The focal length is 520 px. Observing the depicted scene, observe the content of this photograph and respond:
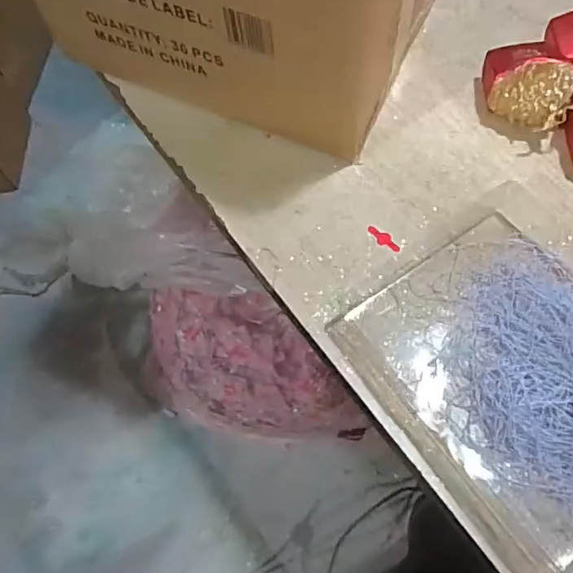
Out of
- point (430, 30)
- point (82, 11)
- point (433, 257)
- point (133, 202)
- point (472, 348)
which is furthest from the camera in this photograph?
point (133, 202)

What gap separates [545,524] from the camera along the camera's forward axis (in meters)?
0.32

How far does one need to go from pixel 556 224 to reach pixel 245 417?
0.64 metres

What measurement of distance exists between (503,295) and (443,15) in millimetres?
334

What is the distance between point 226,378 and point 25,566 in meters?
0.55

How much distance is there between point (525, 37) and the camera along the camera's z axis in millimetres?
497

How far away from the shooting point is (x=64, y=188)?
125.4 cm

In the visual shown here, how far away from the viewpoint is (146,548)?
1007 millimetres

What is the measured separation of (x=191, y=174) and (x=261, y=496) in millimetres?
738

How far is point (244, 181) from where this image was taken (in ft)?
1.47

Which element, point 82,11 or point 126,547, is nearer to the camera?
point 82,11

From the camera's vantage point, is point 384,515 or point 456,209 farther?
point 384,515

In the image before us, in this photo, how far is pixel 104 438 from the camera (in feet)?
3.51

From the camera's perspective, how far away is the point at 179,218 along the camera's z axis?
2.743 feet

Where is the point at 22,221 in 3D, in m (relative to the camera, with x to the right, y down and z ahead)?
(-0.585, -0.147, 1.198)

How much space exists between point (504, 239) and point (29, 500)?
1.01 m

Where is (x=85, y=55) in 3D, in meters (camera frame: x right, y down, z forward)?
(-0.192, -0.223, 0.504)

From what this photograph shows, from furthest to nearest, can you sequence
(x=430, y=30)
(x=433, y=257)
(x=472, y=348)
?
(x=430, y=30)
(x=433, y=257)
(x=472, y=348)

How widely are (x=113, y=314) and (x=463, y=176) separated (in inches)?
33.56

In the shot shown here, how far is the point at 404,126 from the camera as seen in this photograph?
1.517ft

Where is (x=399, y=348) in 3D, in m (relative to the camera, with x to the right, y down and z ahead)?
(0.082, 0.044, 0.370)

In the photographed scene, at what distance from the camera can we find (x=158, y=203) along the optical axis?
851 millimetres

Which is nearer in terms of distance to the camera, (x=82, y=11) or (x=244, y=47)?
(x=244, y=47)
